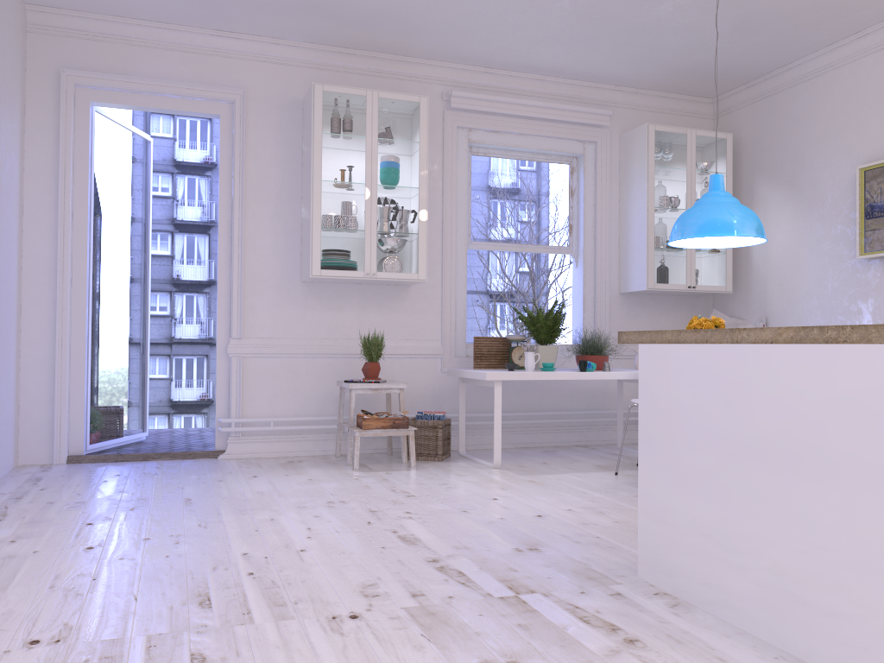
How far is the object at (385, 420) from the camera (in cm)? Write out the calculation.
Edges: (356, 421), (409, 420)
Real size ≈ 34.1 cm
Size in pixels = sqrt((409 - 356)^2 + (421 - 420)^2) = 53 px
Focal length ≈ 770 px
Distance from the camera = focal length * real size / size in pixels = 770 * 34.1 / 53 = 495.4 cm
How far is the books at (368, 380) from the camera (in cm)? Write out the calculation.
Edges: (343, 381), (386, 381)
Real size ≈ 28.9 cm
Size in pixels = 386 - 343 = 43 px
Distance from the camera = focal length * real size / size in pixels = 770 * 28.9 / 43 = 517.5 cm
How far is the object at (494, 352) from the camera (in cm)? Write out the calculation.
Edges: (473, 352), (509, 352)
Real size ≈ 27.0 cm
Size in pixels = 509 - 473 = 36 px
Distance from the camera = focal length * real size / size in pixels = 770 * 27.0 / 36 = 577.5 cm
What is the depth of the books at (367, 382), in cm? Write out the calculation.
Edges: (343, 381), (387, 381)
Real size ≈ 29.6 cm
Size in pixels = 387 - 343 = 44 px
Distance from the camera = focal length * real size / size in pixels = 770 * 29.6 / 44 = 518.0 cm
